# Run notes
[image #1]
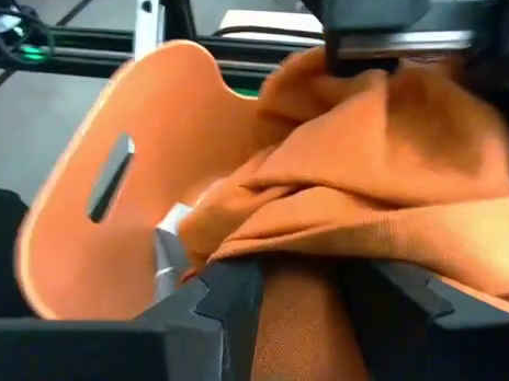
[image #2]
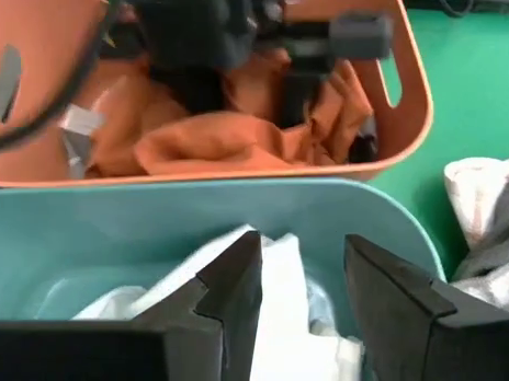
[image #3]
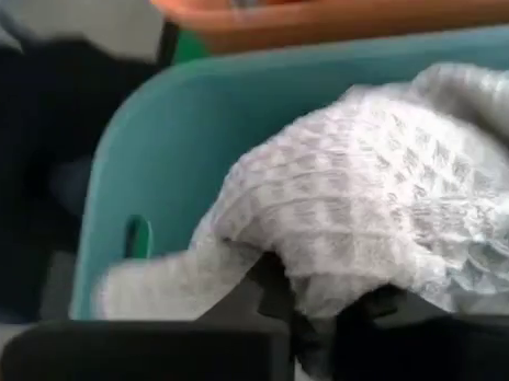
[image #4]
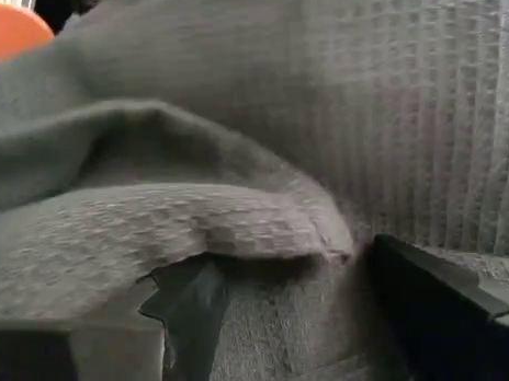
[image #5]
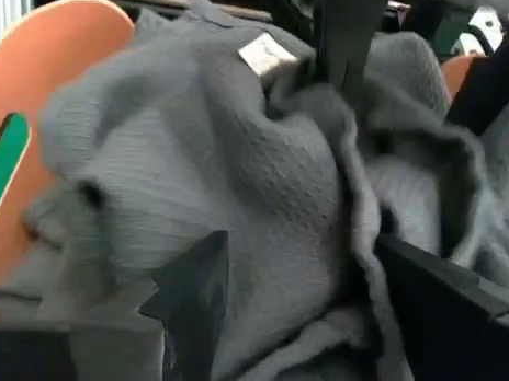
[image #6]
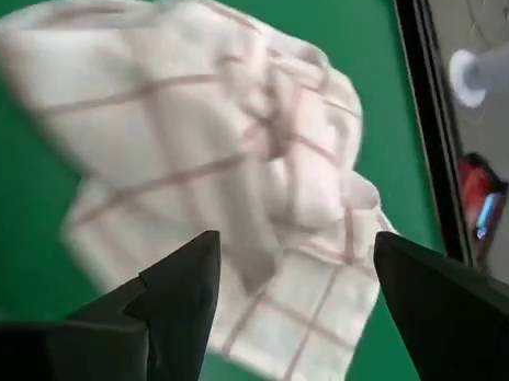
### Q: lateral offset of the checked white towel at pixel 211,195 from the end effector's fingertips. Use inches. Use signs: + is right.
-1.9

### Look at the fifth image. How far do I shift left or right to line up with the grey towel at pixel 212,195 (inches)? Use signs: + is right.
-1.1

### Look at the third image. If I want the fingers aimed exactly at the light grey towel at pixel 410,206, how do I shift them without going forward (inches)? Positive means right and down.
0.9, -0.8

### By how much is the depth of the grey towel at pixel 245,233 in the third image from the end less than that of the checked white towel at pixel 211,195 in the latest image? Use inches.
5.2

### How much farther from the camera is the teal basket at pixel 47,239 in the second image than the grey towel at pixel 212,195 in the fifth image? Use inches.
4.7

